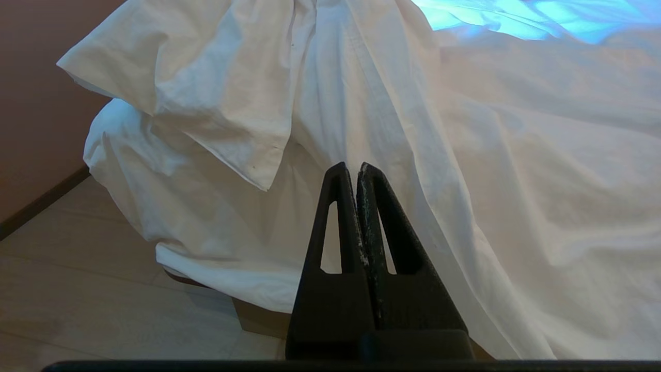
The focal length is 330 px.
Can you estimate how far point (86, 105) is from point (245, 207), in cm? 110.5 centimetres.
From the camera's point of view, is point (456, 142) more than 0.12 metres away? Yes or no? Yes.
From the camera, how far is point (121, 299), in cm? 84.9 centimetres.
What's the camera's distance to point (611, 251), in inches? 11.1 inches.
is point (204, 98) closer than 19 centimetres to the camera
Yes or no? No.
